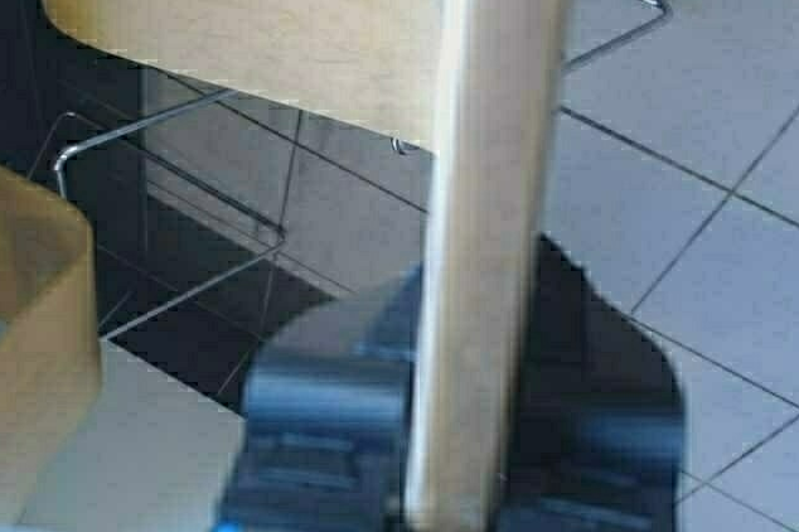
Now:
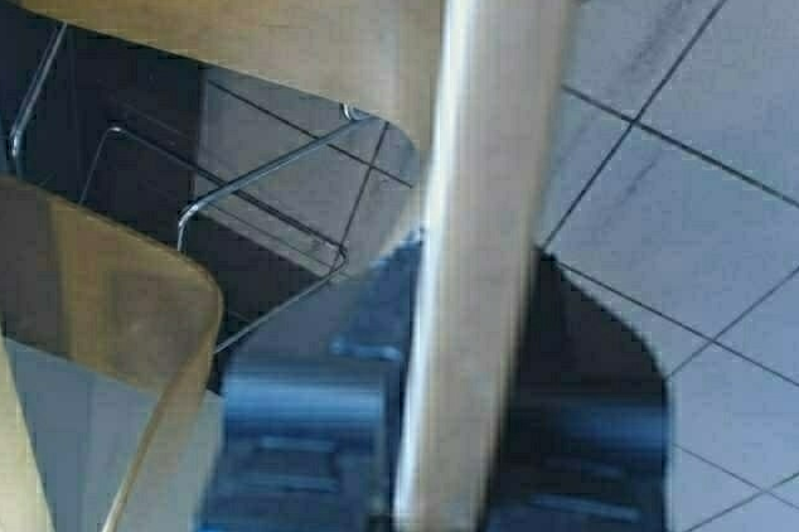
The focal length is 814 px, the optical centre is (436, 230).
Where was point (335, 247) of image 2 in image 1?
[274, 227]
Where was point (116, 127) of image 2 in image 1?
[71, 112]
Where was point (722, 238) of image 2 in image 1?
[625, 211]
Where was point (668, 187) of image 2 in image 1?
[566, 156]
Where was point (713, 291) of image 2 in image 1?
[626, 269]
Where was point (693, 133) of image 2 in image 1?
[581, 98]
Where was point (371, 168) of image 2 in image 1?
[296, 147]
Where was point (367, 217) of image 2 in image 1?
[298, 196]
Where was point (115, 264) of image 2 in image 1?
[3, 205]
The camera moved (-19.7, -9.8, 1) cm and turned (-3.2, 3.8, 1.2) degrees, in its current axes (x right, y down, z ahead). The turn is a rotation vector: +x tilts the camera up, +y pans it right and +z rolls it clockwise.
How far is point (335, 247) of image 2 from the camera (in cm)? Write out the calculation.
In image 1: (274, 227)
Lens distortion: small
Corrected for the turn = (274, 227) rotated by (3.2, -3.8, -1.2) degrees = (216, 185)
Shift in x = 216 − 335 = -119 px
Pixels from centre = 216 − 436 = -220 px
Depth = (focal length × move right − pixels from centre × move ahead) / shift = (814 × (-19.7) − (-220) × 1) / (-119) = (-16035.8 − (-220)) / (-119) = -15815.8 / (-119) = 132.9 cm
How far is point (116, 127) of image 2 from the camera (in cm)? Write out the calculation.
In image 1: (71, 112)
Lens distortion: small
Corrected for the turn = (71, 112) rotated by (3.2, -3.8, -1.2) degrees = (-3, 69)
Shift in x = -3 − 116 = -119 px
Pixels from centre = -3 − 436 = -439 px
Depth = (focal length × move right − pixels from centre × move ahead) / shift = (814 × (-19.7) − (-439) × 1) / (-119) = (-16035.8 − (-439)) / (-119) = -15596.8 / (-119) = 131.1 cm
